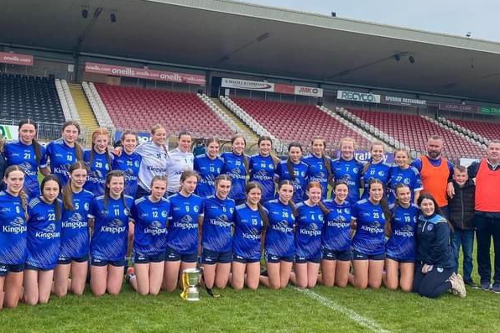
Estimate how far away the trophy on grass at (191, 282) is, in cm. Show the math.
Edges: (191, 267), (189, 301)
True size: about 34.3 cm
Size in the image = sqrt((191 - 189)^2 + (301 - 267)^2) = 34 px
Focal length: about 500 px
Depth = focal length * true size / size in the image = 500 * 34.3 / 34 = 504.4 cm
